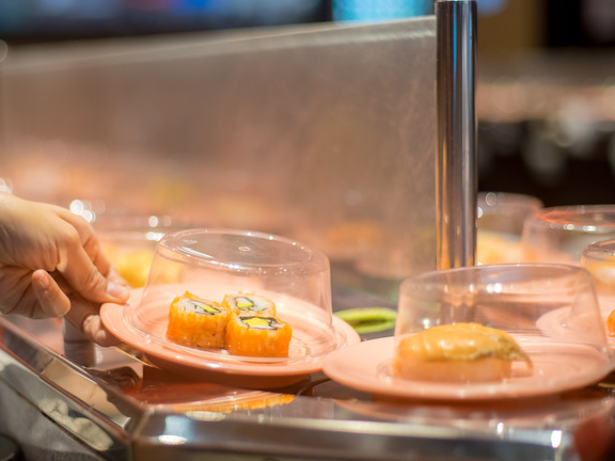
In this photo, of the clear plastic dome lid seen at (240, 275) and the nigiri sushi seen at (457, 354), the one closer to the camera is the nigiri sushi.
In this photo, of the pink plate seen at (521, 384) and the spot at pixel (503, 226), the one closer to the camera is the pink plate seen at (521, 384).
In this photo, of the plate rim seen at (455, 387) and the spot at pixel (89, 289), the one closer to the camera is the plate rim seen at (455, 387).
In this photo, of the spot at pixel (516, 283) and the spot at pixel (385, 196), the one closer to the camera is the spot at pixel (516, 283).
